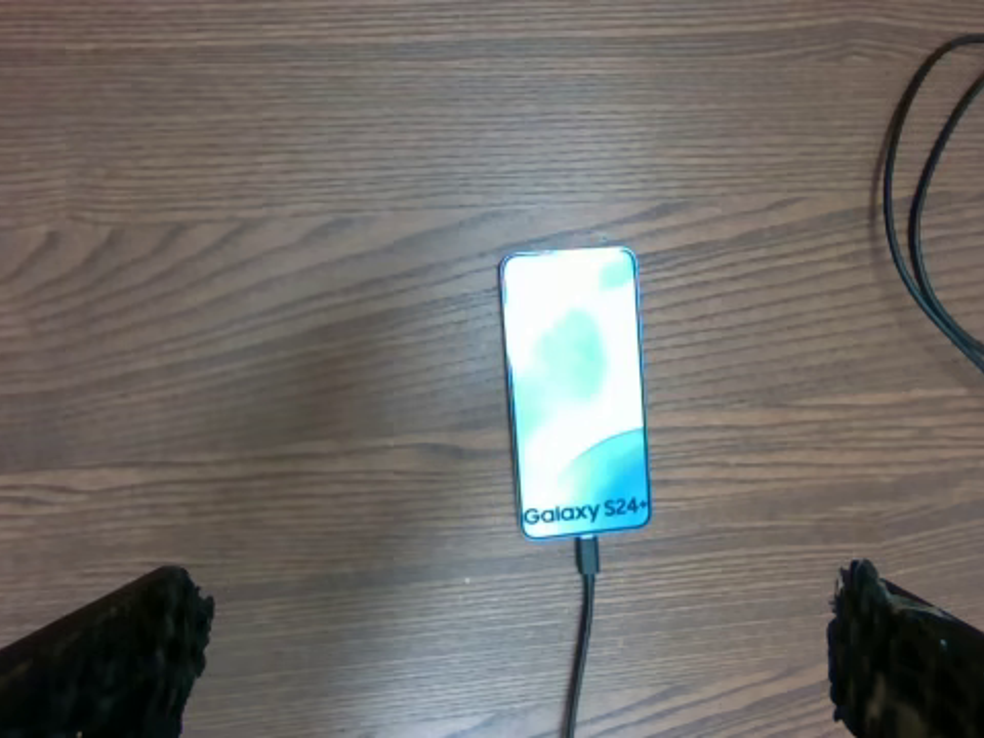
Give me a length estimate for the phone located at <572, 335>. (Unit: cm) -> 15.7 cm
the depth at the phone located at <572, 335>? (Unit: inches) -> 14.4 in
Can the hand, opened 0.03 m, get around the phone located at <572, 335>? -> no
